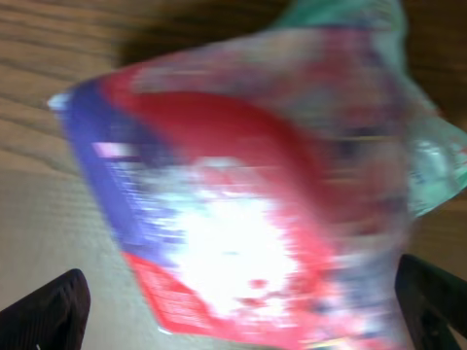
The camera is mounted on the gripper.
Would the jaws have to travel up or down in the wrist-cam image to be aimed directly at the bag seen at (255, 185)? up
How far left or right should I steer the arm to line up with the bag seen at (255, 185), in centimeters? Digits only. Count left as positive. -0.7
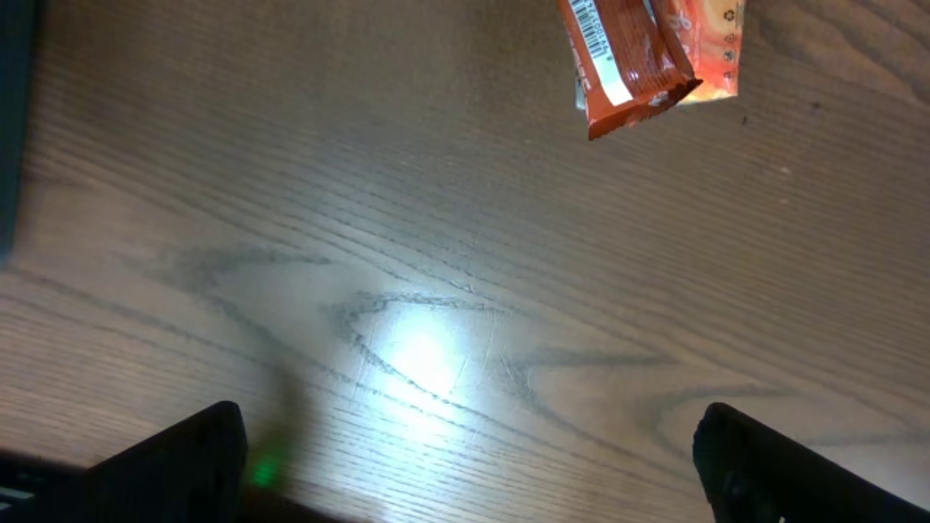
Would the jaws have to travel up or down in the wrist-cam image to be aimed directly at the orange packet seen at (648, 58)? up
How far left or right should I steer the arm to line up with the orange packet seen at (648, 58), in centimeters? Digits only. Count left as positive. -7.7
